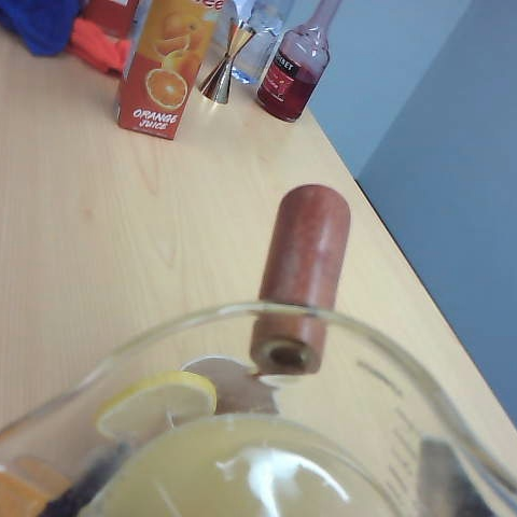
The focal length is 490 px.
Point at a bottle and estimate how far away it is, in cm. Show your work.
Position in the image: (302, 58)
Edge pixels: (280, 45), (325, 66)
Span in the image = √((325 - 280)² + (66 - 45)²) = 50 px
Physical span ≈ 8.1 cm
Distance = focal length × physical span / span in the image = 490 × 8.1 / 50 = 79.4 cm
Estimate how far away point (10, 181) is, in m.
0.457
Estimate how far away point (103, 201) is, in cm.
50.1
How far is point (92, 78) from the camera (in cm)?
65.9
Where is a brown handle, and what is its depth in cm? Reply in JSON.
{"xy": [313, 215], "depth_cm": 10.7}
